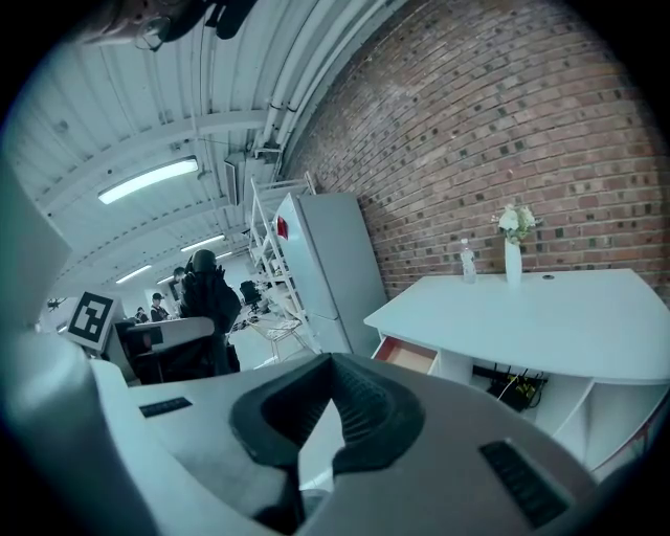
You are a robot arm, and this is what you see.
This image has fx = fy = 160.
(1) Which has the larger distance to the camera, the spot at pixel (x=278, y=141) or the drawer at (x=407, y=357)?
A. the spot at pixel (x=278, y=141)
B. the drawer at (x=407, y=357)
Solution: A. the spot at pixel (x=278, y=141)
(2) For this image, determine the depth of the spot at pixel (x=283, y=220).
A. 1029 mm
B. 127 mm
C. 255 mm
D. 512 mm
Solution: A. 1029 mm
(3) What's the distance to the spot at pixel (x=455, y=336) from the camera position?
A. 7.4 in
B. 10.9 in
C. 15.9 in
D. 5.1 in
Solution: C. 15.9 in
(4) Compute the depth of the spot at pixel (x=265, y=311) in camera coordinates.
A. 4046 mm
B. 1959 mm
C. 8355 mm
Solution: A. 4046 mm
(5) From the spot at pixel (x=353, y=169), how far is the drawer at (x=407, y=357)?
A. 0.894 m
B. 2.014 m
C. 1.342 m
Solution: C. 1.342 m
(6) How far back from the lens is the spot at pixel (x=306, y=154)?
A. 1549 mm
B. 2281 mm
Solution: A. 1549 mm
